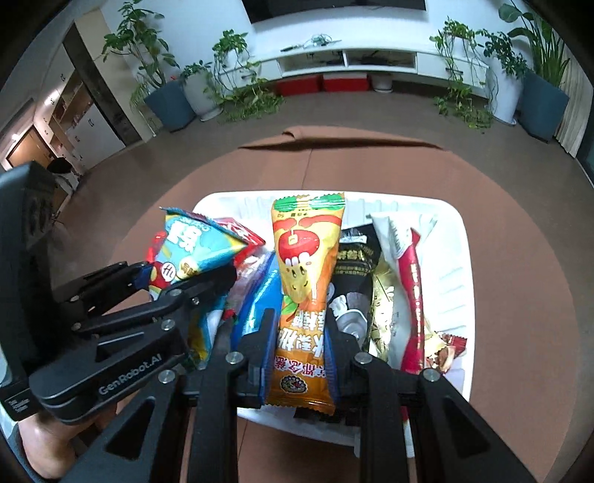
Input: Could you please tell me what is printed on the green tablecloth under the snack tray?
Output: The table covering is brown, not green.
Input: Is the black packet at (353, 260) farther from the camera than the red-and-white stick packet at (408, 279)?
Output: yep
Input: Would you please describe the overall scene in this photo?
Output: A black gripper reaches over a white tray of colourful snack packets on a brown round table. Behind it is a living area with a long white cabinet, a screen on the wall and several potted plants.
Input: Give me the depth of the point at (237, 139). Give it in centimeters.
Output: 142.5 cm
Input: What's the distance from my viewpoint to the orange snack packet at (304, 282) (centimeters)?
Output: 10.8 cm
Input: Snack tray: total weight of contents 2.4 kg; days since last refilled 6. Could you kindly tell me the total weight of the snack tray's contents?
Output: The contents of the snack tray weigh 2.4 kg in total.
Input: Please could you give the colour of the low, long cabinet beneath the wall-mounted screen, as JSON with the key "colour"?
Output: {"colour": "white"}
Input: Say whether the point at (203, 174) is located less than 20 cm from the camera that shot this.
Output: nope
